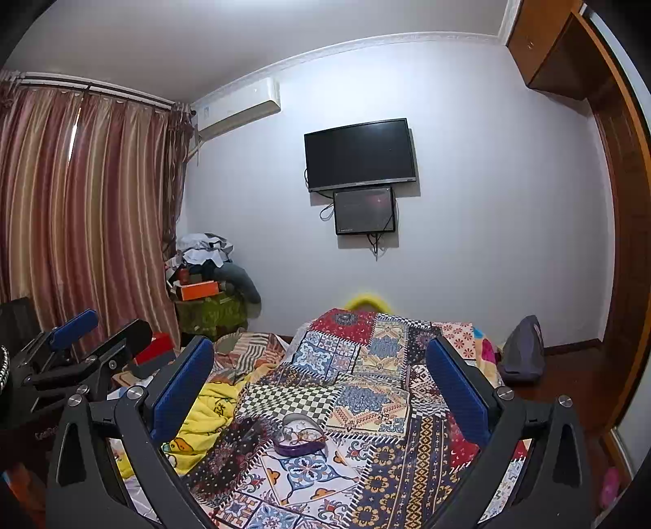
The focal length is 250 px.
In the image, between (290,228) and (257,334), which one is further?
(290,228)

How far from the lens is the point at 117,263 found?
145.8 cm

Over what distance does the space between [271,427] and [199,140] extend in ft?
8.124

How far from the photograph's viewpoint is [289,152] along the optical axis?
67.99 inches

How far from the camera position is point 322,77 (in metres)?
1.531

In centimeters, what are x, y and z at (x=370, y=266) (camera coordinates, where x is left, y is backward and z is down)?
(-35.0, -164.8, -1.7)

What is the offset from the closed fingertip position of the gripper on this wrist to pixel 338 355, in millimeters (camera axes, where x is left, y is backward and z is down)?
(-73, -726, 269)

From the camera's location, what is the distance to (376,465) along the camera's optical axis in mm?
344

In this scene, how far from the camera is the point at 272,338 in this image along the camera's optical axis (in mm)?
1271

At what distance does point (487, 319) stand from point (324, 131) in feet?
5.551

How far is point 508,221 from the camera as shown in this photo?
4.083 feet

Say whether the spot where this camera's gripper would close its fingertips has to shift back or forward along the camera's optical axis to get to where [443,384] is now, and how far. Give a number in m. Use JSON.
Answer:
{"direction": "back", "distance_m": 0.029}

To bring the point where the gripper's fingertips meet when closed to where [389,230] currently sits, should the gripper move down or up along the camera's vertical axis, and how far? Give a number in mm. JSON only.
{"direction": "up", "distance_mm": 278}

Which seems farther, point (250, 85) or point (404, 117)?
point (250, 85)

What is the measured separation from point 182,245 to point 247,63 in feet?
5.423

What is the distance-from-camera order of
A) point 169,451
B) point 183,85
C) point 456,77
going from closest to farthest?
point 169,451 → point 456,77 → point 183,85

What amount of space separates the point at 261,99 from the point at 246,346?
1769 mm

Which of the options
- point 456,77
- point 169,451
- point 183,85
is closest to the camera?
point 169,451

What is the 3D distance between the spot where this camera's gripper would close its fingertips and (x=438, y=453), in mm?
422

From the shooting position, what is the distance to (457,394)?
0.085 metres

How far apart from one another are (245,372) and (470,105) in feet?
6.892

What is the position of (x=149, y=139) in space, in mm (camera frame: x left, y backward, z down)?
(1509, -1674, -1168)

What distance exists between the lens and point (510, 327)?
1.326 meters

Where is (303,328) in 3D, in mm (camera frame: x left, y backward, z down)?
(54, -985, 238)

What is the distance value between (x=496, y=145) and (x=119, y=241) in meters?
2.774

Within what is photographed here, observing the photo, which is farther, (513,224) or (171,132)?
(171,132)

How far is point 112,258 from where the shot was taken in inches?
55.72
